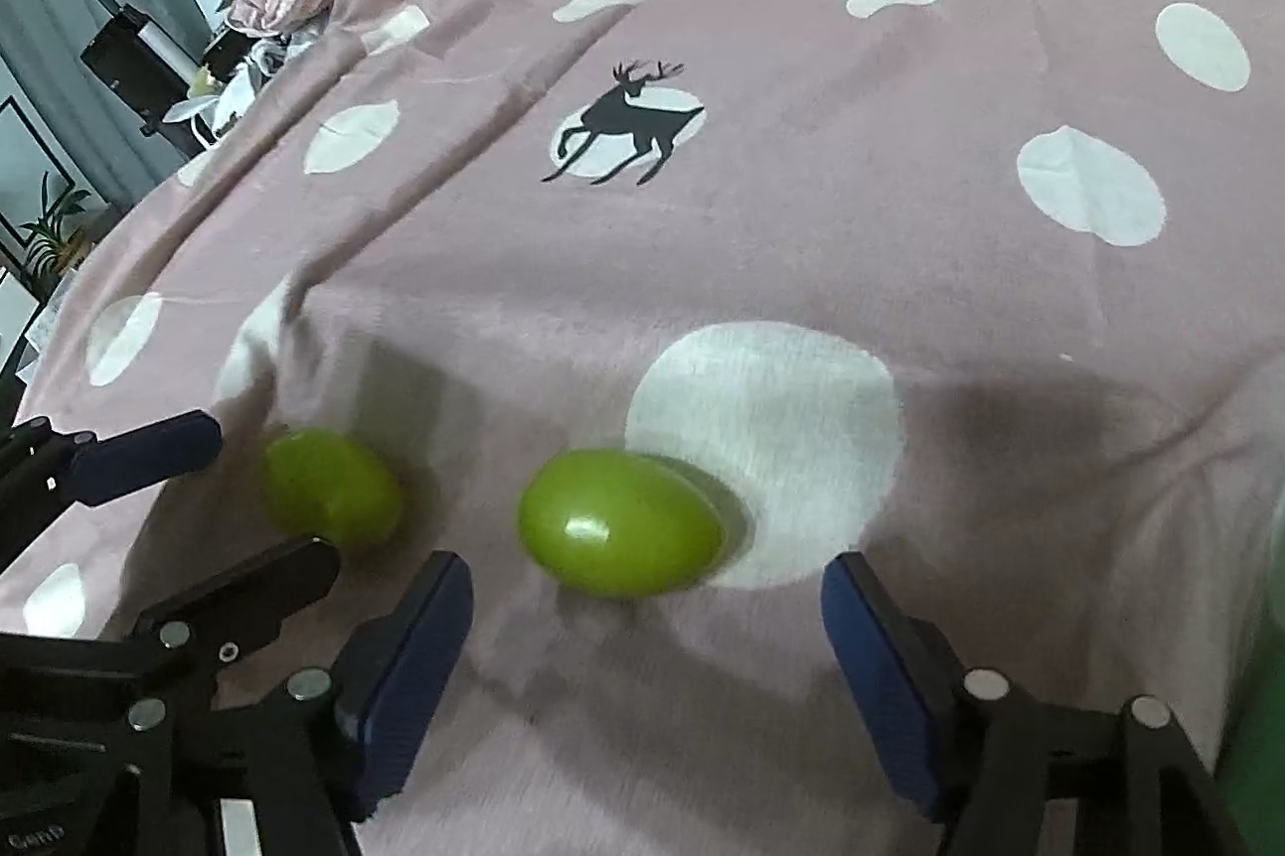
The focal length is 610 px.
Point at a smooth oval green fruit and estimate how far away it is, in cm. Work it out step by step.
Pixel: (614, 525)
Endpoints: (519, 523), (722, 523)
Span in pixels = 722 - 519 = 203 px
True span ≈ 4.5 cm
Depth = focal length · true span / span in pixels = 610 · 4.5 / 203 = 13.5 cm
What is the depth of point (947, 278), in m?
0.171
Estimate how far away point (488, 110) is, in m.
0.271
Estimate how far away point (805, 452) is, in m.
0.139
